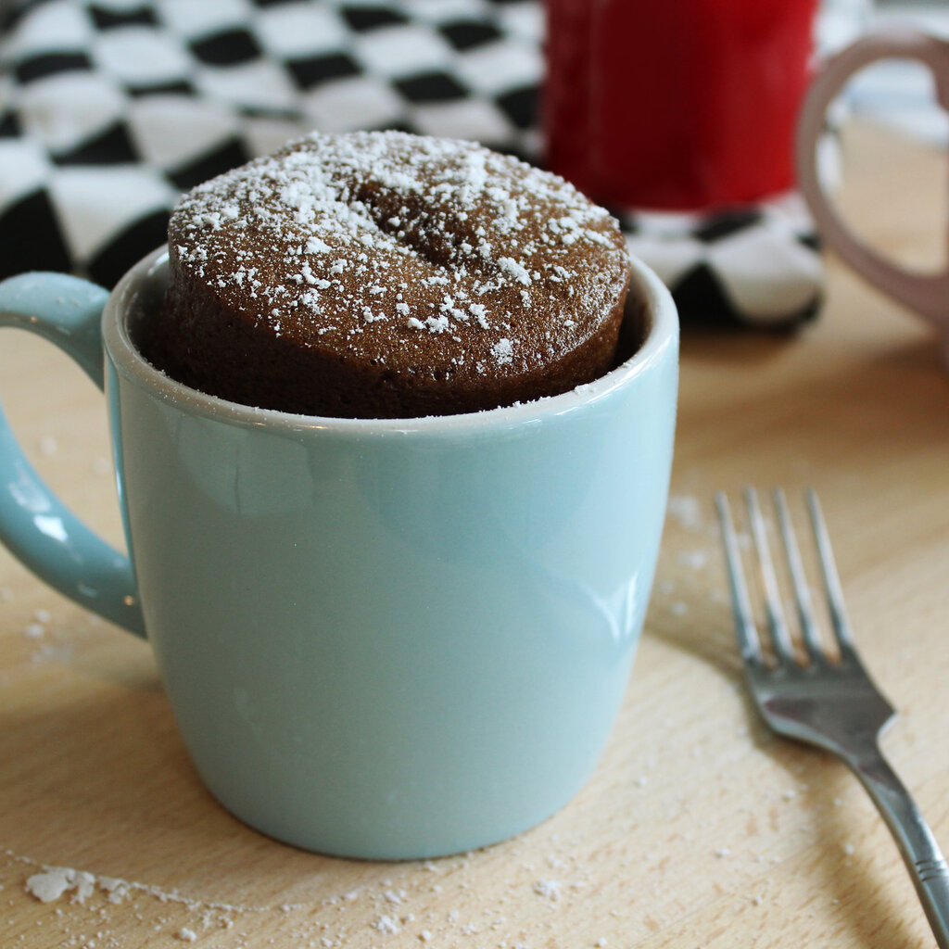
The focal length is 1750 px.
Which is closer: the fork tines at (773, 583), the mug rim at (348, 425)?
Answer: the mug rim
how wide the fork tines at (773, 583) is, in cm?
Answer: 2.0 centimetres
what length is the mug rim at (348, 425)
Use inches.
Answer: 3.0 inches
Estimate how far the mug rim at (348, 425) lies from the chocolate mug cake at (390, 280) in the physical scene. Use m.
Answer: 0.026 metres
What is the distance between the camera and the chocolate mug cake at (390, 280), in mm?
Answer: 253 millimetres
